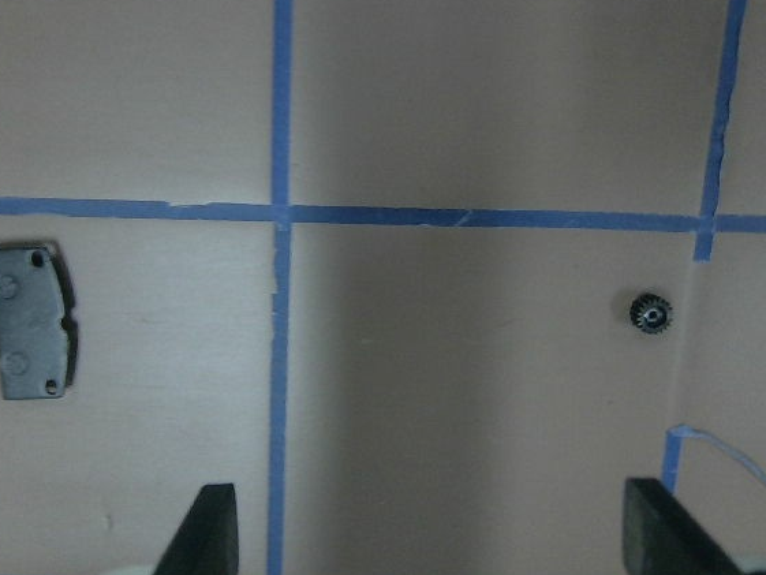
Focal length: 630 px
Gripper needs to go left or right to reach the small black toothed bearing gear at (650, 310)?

Right

